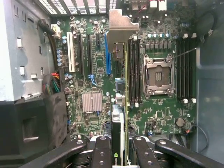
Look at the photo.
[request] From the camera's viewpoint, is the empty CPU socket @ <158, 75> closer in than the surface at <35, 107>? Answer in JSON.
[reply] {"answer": false}
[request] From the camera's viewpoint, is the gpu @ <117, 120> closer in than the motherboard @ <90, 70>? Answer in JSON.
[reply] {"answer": true}
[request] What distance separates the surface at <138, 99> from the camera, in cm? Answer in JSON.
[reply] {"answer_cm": 31.9}
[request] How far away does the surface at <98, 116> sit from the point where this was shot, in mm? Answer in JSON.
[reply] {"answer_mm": 324}
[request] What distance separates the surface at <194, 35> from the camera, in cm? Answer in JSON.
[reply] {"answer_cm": 30.0}
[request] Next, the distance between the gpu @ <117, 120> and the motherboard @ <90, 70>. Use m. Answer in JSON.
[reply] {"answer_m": 0.205}
